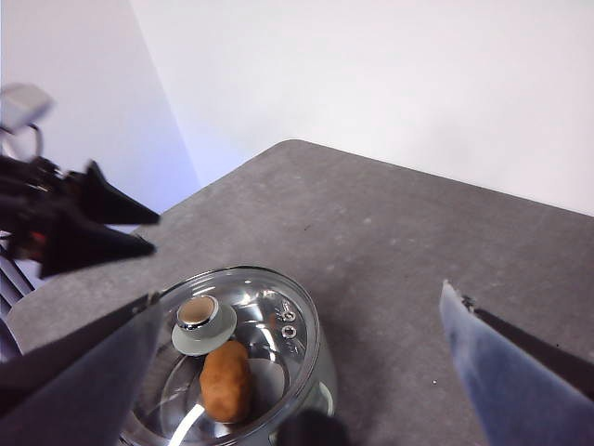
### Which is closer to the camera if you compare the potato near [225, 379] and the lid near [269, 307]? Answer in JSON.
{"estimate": "potato"}

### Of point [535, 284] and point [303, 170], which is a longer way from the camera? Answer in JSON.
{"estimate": "point [303, 170]"}

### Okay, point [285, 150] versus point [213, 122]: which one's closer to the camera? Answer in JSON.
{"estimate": "point [285, 150]"}

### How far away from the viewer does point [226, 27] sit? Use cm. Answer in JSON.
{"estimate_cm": 110.3}

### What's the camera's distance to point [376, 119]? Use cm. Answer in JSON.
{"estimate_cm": 93.1}

